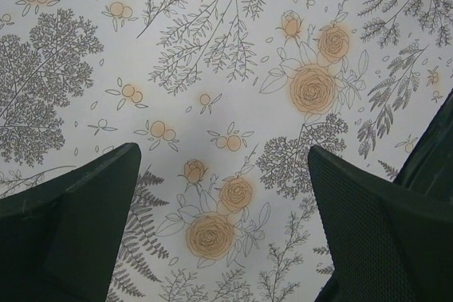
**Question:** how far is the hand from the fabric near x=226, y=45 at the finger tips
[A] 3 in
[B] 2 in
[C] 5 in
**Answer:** [C] 5 in

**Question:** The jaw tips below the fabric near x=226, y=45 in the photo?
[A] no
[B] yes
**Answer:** [B] yes

